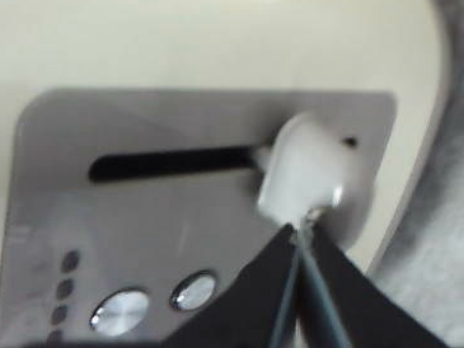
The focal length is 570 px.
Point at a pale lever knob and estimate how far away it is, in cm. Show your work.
Pixel: (304, 170)
Edges: (263, 216), (339, 139)
Size in pixels = √((339 - 263)² + (216 - 139)²) = 108 px
True size ≈ 2.7 cm
Distance from the camera = focal length × true size / size in pixels = 570 × 2.7 / 108 = 14.2 cm
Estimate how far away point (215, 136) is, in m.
0.13
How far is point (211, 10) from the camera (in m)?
0.12
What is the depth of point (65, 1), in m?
0.10
